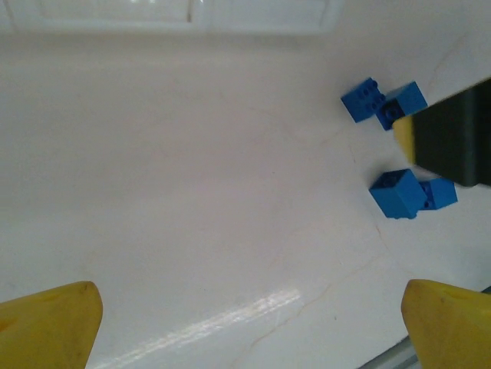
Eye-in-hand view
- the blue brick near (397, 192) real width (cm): 4.2
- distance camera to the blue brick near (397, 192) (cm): 28.7
